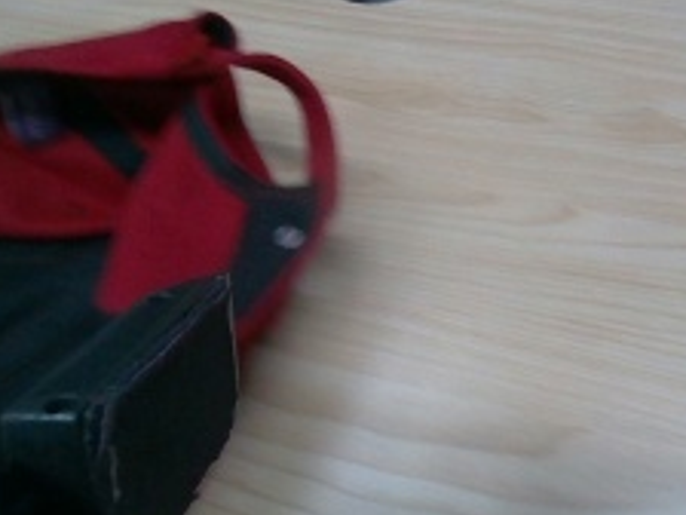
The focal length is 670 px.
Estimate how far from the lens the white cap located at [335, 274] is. This photo doesn't show any white cap.
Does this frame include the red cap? Yep.
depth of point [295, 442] Approx. 8.3 inches.
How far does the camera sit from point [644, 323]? Approx. 8.7 inches.
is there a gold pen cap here Nope.
